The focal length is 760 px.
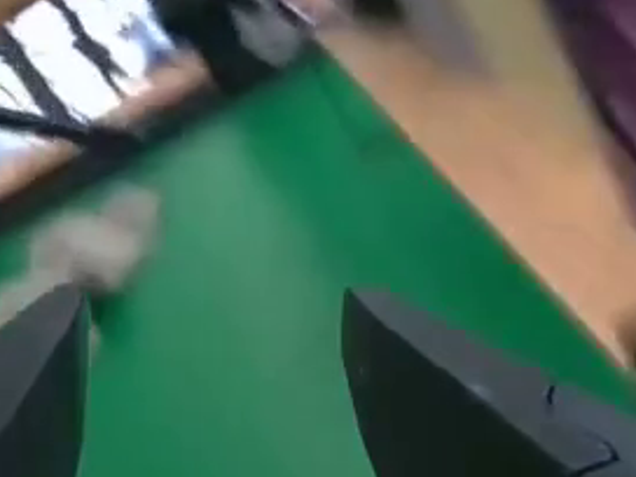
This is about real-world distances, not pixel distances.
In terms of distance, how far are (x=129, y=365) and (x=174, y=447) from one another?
0.315ft

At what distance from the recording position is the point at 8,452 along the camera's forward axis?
2.37 inches

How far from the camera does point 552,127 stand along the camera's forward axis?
36.3cm

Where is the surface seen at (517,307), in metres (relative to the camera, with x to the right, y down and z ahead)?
(0.116, 0.040, 0.491)

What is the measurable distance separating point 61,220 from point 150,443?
30.4 cm

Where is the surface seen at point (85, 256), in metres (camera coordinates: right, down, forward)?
(-0.214, 0.017, 0.676)

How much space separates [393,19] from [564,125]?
16.6cm

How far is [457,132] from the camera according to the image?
1.284 ft

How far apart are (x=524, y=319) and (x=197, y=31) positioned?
45.1 cm

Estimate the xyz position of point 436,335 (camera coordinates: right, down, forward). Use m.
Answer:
(0.013, 0.011, 0.093)

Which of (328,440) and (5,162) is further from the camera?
(5,162)

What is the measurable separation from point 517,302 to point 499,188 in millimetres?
160

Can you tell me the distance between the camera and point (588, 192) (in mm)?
327

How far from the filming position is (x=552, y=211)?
328mm

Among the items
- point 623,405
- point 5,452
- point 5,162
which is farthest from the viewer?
point 5,162

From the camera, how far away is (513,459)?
7.4 cm

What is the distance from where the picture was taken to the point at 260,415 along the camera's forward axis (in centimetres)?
50.2

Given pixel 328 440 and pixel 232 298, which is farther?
pixel 232 298

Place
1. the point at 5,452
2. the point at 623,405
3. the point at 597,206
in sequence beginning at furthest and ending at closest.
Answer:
the point at 623,405 → the point at 597,206 → the point at 5,452

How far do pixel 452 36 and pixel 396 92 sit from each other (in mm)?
56

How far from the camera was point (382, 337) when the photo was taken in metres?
0.097

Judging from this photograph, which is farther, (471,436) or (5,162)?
(5,162)

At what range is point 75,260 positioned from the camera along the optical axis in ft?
2.216
